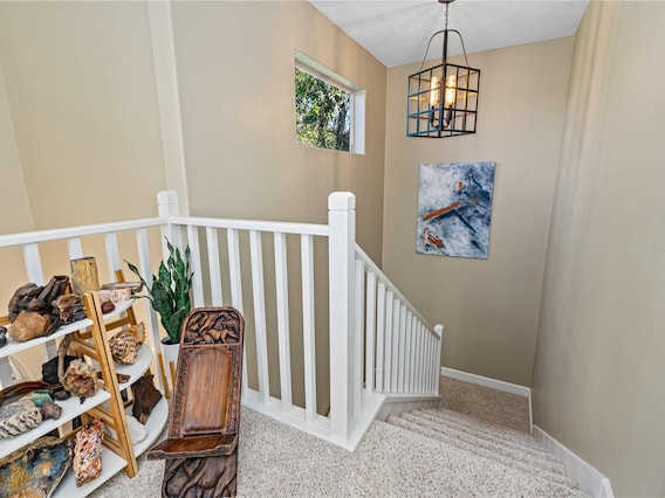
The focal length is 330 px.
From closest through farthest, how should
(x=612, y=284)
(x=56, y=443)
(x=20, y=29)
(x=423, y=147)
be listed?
1. (x=56, y=443)
2. (x=612, y=284)
3. (x=20, y=29)
4. (x=423, y=147)

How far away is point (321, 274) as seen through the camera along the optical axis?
3104 millimetres

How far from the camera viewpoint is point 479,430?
2.72 metres

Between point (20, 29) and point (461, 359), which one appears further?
point (461, 359)

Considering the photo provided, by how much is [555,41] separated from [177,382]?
13.8ft

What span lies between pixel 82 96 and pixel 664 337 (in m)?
3.01

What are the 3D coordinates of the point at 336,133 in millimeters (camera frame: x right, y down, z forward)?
(34, -1152, 3275)

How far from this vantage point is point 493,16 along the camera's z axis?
2.82m

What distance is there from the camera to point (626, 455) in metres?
1.30

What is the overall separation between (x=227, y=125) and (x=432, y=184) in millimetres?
2714

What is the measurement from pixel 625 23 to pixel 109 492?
3.10 metres

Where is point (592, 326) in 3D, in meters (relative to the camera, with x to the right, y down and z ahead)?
(1.34, 0.40, 1.76)

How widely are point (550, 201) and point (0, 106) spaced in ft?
15.2

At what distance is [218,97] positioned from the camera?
6.21ft

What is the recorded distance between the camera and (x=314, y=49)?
104 inches

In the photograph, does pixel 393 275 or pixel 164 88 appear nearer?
pixel 164 88

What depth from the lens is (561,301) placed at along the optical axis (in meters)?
2.53

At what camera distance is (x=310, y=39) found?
8.46 feet

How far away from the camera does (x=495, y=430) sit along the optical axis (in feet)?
9.61

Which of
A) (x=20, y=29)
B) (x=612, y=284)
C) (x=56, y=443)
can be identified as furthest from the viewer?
(x=20, y=29)

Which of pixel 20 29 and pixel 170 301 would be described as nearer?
pixel 170 301

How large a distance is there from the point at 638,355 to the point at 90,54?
3068 millimetres

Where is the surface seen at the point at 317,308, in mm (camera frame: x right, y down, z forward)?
(-144, 557, 3073)
